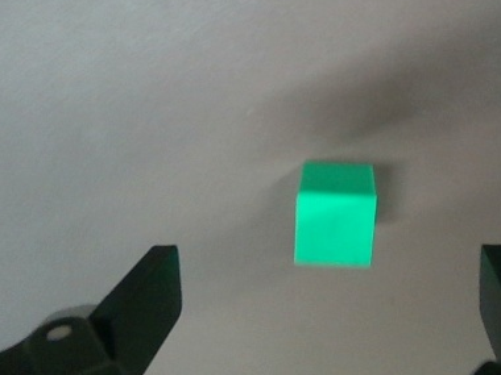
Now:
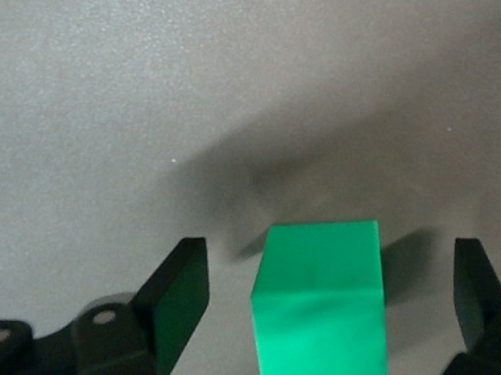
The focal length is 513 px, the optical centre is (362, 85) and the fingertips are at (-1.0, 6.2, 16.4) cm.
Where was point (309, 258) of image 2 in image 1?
[332, 182]
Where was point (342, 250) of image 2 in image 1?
[353, 181]
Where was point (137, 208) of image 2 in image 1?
[219, 143]
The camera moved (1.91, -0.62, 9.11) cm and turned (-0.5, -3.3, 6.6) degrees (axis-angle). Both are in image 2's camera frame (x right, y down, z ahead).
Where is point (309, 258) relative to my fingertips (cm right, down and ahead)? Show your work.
In image 1: (332, 182)
Lens distortion: small
With the camera's turn undone = (332, 182) rotated by (0.5, 3.3, -6.6) degrees = (373, 178)
Shift in y = 178 - 258 = -80 px
Pixels from centre = 178 - 85 = 93 px
Depth = (focal length * move down - pixels from centre * move ahead) / shift = (513 * (-0.62) - 93 * 9.11) / (-80) = (-318.06 - 847.23) / (-80) = -1165.29 / (-80) = 14.6 cm
Right of the camera = (x - centre x) * depth / focal length = (309 - 362) * 14.6 / 513 = -1.5 cm
Down from the camera = (y - centre y) * depth / focal length = (258 - 85) * 14.6 / 513 = 4.9 cm
Offset = (right, down, depth) - fingertips = (-1.5, 4.9, 14.6) - (-1.0, 6.2, 16.4) = (-0.5, -1.3, -1.8) cm
Between the fingers? maybe
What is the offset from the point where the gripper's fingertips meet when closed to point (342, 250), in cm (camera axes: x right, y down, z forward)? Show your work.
In image 1: (353, 181)
Lens distortion: small
With the camera's turn undone = (353, 181) rotated by (0.5, 3.3, -6.6) degrees = (393, 175)
Shift in y = 175 - 250 = -75 px
Pixels from centre = 175 - 85 = 90 px
Depth = (focal length * move down - pixels from centre * move ahead) / shift = (513 * (-0.62) - 90 * 9.11) / (-75) = (-318.06 - 819.9) / (-75) = -1137.96 / (-75) = 15.2 cm
Right of the camera = (x - centre x) * depth / focal length = (342 - 362) * 15.2 / 513 = -0.6 cm
Down from the camera = (y - centre y) * depth / focal length = (250 - 85) * 15.2 / 513 = 4.9 cm
Offset = (right, down, depth) - fingertips = (-0.6, 4.9, 15.2) - (-1.0, 6.2, 16.4) = (0.4, -1.3, -1.2) cm
Between the fingers? maybe
